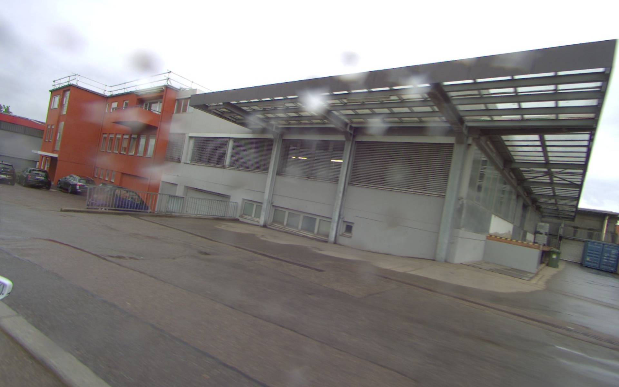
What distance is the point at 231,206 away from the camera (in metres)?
19.0

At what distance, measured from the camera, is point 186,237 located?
971 cm

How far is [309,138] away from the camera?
51.2ft

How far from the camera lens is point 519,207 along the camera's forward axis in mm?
22529

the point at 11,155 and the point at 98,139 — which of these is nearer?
the point at 98,139

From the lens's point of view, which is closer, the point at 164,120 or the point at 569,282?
the point at 569,282

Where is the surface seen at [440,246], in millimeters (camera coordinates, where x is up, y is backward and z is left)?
(-1476, -10916, -4465)

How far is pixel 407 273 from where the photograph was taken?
27.5ft

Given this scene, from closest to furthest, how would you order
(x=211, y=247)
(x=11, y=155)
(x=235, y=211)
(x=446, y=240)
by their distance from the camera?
(x=211, y=247) < (x=446, y=240) < (x=235, y=211) < (x=11, y=155)

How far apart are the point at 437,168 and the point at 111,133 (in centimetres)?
3103

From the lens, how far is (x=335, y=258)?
31.3ft

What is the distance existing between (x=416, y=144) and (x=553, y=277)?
796 cm

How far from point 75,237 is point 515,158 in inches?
679

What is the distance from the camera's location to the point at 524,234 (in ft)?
89.7

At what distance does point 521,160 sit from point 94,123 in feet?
119

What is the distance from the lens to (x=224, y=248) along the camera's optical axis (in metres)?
8.44

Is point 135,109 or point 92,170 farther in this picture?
point 92,170

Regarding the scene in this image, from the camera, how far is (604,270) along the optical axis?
31045mm

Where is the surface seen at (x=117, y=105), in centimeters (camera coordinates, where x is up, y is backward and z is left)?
(891, -3059, 1862)

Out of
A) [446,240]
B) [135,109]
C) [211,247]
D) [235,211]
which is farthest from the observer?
[135,109]

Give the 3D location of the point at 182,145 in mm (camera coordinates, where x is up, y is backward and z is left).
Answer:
(3949, -23262, 9382)

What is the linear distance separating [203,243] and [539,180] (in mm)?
19455

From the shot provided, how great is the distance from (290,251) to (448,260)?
5517mm
